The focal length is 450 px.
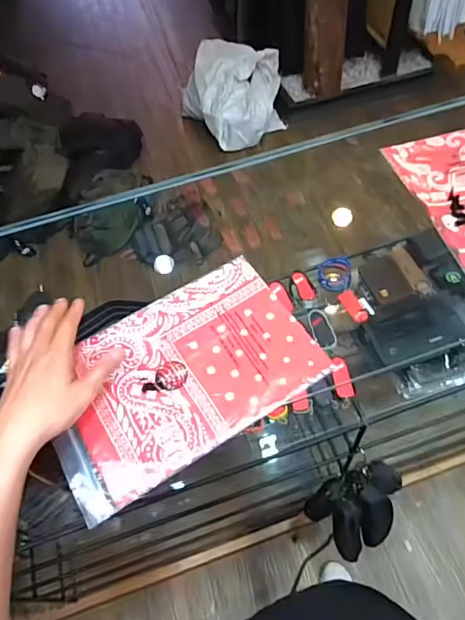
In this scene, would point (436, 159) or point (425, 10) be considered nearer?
point (436, 159)

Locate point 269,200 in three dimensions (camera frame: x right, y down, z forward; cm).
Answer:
(18.4, -54.0, 218.9)

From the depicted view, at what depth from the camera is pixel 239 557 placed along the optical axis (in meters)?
1.398

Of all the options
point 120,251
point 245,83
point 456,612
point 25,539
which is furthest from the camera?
point 245,83

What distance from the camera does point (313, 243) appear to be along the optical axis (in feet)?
7.075

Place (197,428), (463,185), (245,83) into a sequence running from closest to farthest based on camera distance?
(197,428) → (463,185) → (245,83)

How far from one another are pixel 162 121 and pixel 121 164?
0.464 metres

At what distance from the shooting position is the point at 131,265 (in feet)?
6.971

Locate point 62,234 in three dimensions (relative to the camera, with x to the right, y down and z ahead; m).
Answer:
(-0.828, -0.370, 2.190)

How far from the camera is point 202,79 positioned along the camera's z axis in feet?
7.811

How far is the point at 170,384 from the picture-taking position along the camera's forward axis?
19.98 inches

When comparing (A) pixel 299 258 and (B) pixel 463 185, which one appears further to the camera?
(A) pixel 299 258

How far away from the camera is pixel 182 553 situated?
54.81 inches

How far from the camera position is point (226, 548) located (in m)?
1.401

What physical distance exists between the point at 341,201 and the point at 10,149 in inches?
62.96

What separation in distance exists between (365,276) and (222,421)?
1.803ft

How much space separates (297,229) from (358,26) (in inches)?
49.69

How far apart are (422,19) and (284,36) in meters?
0.708

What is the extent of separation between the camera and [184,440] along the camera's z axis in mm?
473

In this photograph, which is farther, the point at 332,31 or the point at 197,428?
the point at 332,31

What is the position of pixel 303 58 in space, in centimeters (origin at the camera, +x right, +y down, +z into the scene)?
(38.5, -137.1, 241.9)

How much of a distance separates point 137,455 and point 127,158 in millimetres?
2220

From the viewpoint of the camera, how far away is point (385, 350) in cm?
78.8
